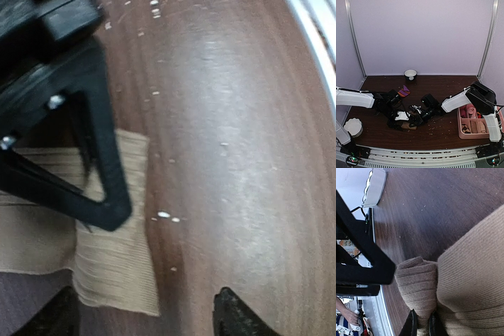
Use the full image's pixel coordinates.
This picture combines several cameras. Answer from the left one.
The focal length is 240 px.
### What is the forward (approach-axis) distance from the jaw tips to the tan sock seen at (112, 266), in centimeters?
2.6 cm.

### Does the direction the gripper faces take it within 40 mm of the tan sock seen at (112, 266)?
Yes.

